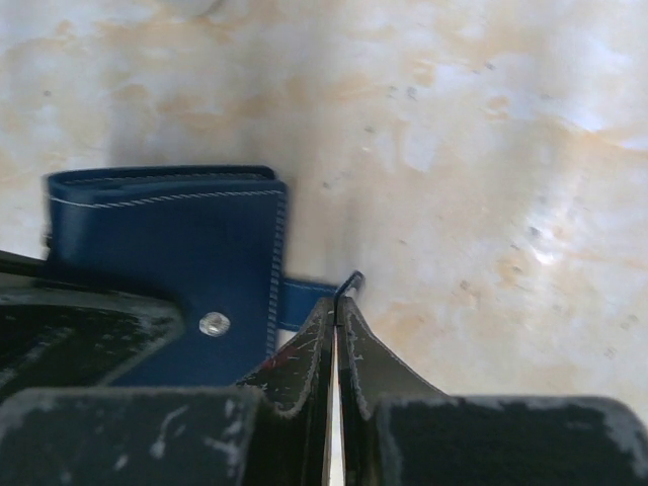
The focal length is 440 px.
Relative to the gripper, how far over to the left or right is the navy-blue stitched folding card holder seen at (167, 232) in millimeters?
left: 51 mm
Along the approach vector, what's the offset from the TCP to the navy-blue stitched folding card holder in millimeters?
about 8 mm
